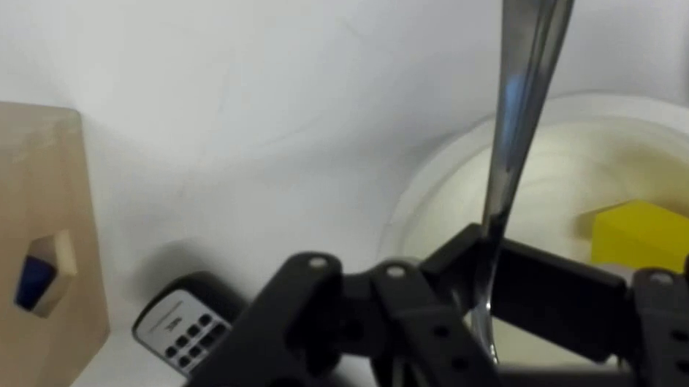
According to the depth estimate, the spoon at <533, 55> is 12.7 cm from the camera.
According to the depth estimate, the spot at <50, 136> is 24.3 cm from the camera.
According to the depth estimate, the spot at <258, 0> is 23.3 cm from the camera.
